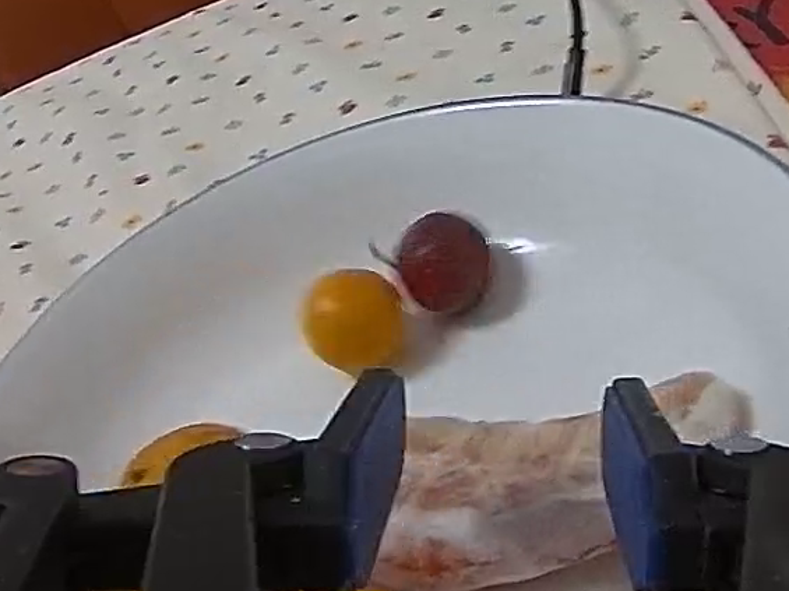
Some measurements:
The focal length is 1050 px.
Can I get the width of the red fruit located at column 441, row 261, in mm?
25 mm.
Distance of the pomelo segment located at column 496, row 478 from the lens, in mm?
190 mm.
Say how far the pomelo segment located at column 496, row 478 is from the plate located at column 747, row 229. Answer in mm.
75 mm.
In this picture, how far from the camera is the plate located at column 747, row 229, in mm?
218 mm.
